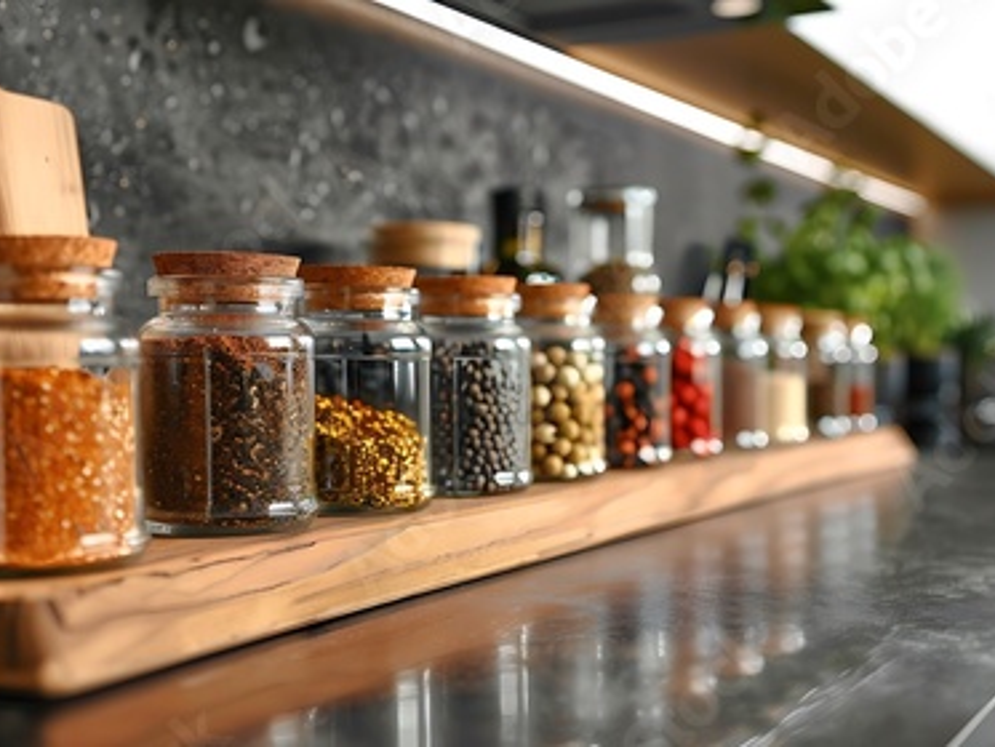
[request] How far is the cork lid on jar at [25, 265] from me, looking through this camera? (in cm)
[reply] 66.2 centimeters
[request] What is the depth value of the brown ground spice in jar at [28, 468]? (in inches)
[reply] 25.5 inches
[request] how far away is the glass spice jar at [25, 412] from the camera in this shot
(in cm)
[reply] 65.0 centimeters
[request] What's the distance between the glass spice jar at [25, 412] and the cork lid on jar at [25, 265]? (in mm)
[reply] 49 millimeters
